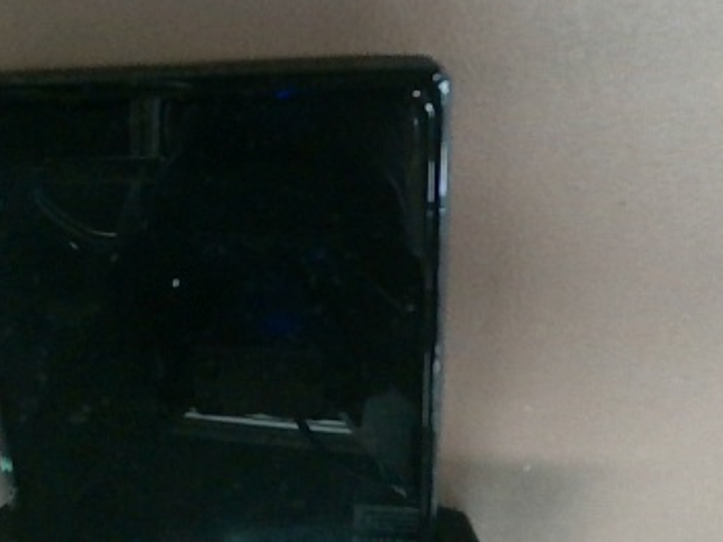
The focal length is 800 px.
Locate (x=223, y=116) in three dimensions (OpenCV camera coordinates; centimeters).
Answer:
(-1.9, -2.1, 10.6)

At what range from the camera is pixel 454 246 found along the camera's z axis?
12.8 centimetres

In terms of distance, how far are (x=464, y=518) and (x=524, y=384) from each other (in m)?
0.029

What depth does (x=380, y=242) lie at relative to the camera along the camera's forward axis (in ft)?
0.374

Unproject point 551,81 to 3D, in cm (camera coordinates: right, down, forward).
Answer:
(2.8, -2.8, 11.9)

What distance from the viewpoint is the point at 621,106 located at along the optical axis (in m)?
0.121

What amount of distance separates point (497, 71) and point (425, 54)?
0.011m

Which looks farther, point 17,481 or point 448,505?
point 448,505

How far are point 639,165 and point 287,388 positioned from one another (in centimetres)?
6.4

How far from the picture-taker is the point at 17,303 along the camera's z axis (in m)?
0.116

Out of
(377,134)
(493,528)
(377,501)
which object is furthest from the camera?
(493,528)

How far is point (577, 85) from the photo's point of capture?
11.9cm

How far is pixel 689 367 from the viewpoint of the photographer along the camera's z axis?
140 millimetres

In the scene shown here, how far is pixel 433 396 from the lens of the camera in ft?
0.409

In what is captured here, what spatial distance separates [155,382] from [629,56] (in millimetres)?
86

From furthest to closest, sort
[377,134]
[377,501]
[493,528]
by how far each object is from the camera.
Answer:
[493,528] → [377,501] → [377,134]

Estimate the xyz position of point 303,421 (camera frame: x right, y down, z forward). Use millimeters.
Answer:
(-9, 23, 124)

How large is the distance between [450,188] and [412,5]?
0.028 m

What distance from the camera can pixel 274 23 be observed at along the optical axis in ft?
0.372

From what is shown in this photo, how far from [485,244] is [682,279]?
0.108 feet

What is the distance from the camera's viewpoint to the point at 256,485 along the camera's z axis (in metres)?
0.128

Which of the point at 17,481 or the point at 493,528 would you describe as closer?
the point at 17,481
